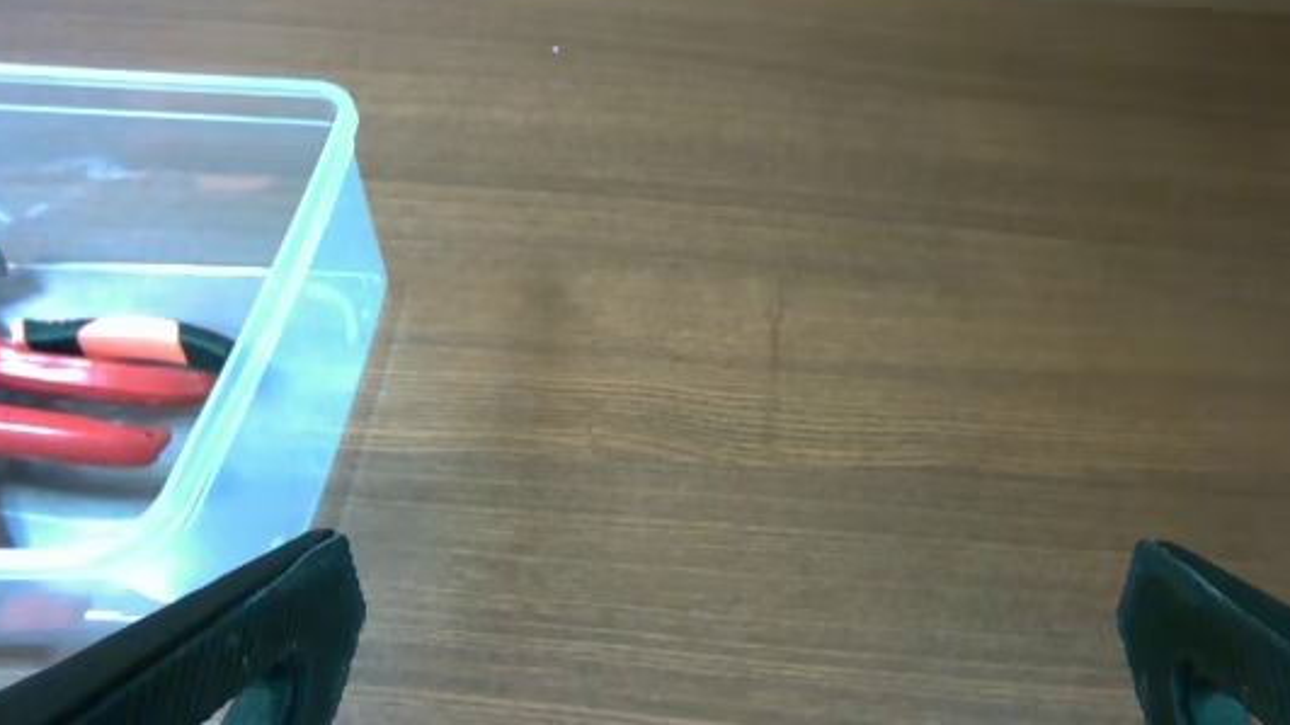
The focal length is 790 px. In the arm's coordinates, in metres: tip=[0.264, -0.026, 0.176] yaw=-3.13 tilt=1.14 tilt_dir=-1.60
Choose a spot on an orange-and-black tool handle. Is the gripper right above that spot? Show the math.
Orange-and-black tool handle: at (124, 338)
Where the gripper would land: below the picture
Offset right in the picture ≈ -0.227 m
Offset up in the picture ≈ 0.146 m
Picture right, in the arm's axes = (cos(yaw), sin(yaw)) = (cos(-3.13), sin(-3.13)) = (-1.000, -0.012)
Picture up, in the arm's axes = (-sin(yaw), cos(yaw)) = (0.012, -1.000)
Move = offset right * picture right + offset up * picture up = -0.227 * (-1.000, -0.012) + 0.146 * (0.012, -1.000) = (0.229, -0.143) m
Goal = tip + move = (0.264, -0.026) + (0.229, -0.143) = (0.493, -0.169) m
Distance to move = sqrt(0.229^2 + (-0.143)^2) = 0.270 m
Lined up (within 0.02 m)? 0.270 >= 0.02, so no
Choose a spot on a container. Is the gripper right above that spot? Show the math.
Container: at (168, 190)
Where the gripper would land: below the picture
Offset right in the picture ≈ -0.226 m
Offset up in the picture ≈ 0.203 m
Picture right, in the arm's axes = (cos(yaw), sin(yaw)) = (cos(-3.13), sin(-3.13)) = (-1.000, -0.012)
Picture up, in the arm's axes = (-sin(yaw), cos(yaw)) = (0.012, -1.000)
Move = offset right * picture right + offset up * picture up = -0.226 * (-1.000, -0.012) + 0.203 * (0.012, -1.000) = (0.228, -0.200) m
Goal = tip + move = (0.264, -0.026) + (0.228, -0.200) = (0.492, -0.226) m
Distance to move = sqrt(0.228^2 + (-0.200)^2) = 0.303 m
Lined up (within 0.02 m)? 0.303 >= 0.02, so no
